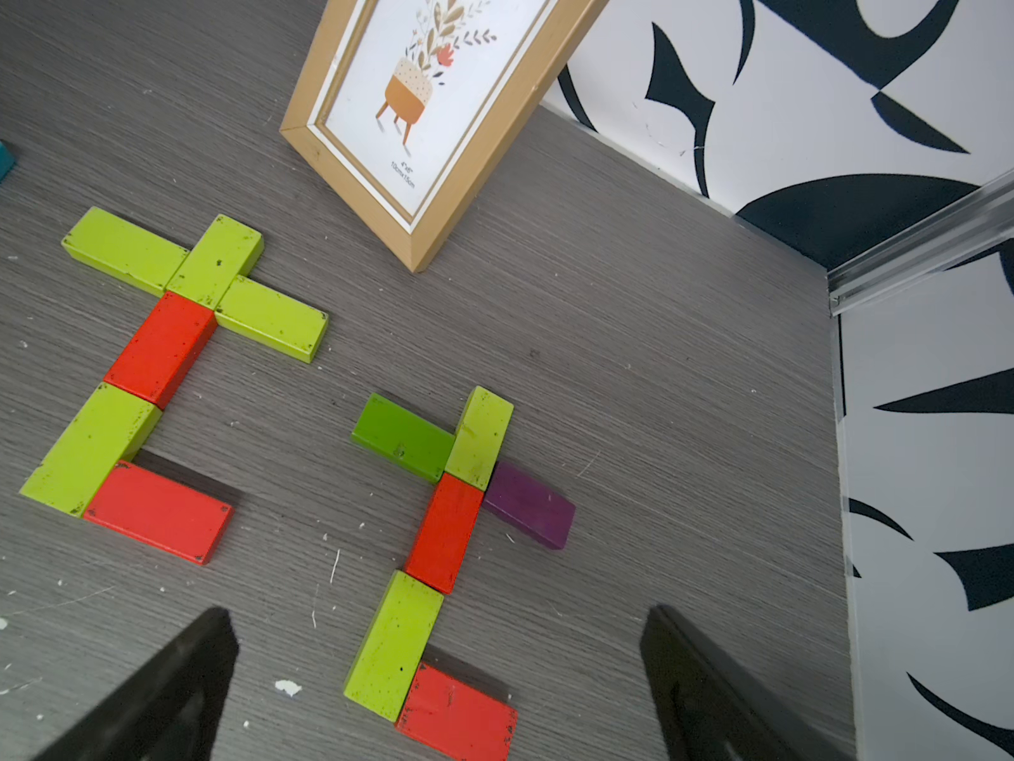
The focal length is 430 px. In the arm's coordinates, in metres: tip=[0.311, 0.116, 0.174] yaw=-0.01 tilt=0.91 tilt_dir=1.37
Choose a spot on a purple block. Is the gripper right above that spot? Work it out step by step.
Purple block: pixel (521, 500)
Where the gripper would land: (381, 603)
Gap right in the image ~ 0.084 m
Gap up in the image ~ 0.056 m
Image right, in the arm's axes = (cos(yaw), sin(yaw)) = (cos(-0.01), sin(-0.01)) = (1.000, -0.010)
Image up, in the arm's axes = (-sin(yaw), cos(yaw)) = (0.010, 1.000)
Move = gap right * image right + gap up * image up = 0.084 * (1.000, -0.010) + 0.056 * (0.010, 1.000) = (0.085, 0.055) m
Goal = tip + move = (0.311, 0.116) + (0.085, 0.055) = (0.396, 0.171) m
Distance to move = sqrt(0.085**2 + 0.055**2) = 0.101 m
Lined up (within 0.02 m)? 0.101 >= 0.02, so no
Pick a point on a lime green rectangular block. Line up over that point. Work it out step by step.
Lime green rectangular block: pixel (390, 651)
Where the gripper would land: (381, 603)
Gap right in the image ~ 0.007 m
Gap up in the image ~ -0.021 m
Image right, in the arm's axes = (cos(yaw), sin(yaw)) = (cos(-0.01), sin(-0.01)) = (1.000, -0.010)
Image up, in the arm's axes = (-sin(yaw), cos(yaw)) = (0.010, 1.000)
Move = gap right * image right + gap up * image up = 0.007 * (1.000, -0.010) + (-0.021) * (0.010, 1.000) = (0.007, -0.021) m
Goal = tip + move = (0.311, 0.116) + (0.007, -0.021) = (0.318, 0.095) m
Distance to move = sqrt(0.007**2 + (-0.021)**2) = 0.022 m
Lined up before moving (within 0.02 m)? 0.022 >= 0.02, so no
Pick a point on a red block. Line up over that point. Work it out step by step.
Red block: pixel (146, 505)
Where the gripper would land: (381, 603)
Gap right in the image ~ -0.121 m
Gap up in the image ~ 0.041 m
Image right, in the arm's axes = (cos(yaw), sin(yaw)) = (cos(-0.01), sin(-0.01)) = (1.000, -0.010)
Image up, in the arm's axes = (-sin(yaw), cos(yaw)) = (0.010, 1.000)
Move = gap right * image right + gap up * image up = -0.121 * (1.000, -0.010) + 0.041 * (0.010, 1.000) = (-0.121, 0.042) m
Goal = tip + move = (0.311, 0.116) + (-0.121, 0.042) = (0.190, 0.158) m
Distance to move = sqrt((-0.121)**2 + 0.042**2) = 0.128 m
Lined up before moving (within 0.02 m)? 0.128 >= 0.02, so no
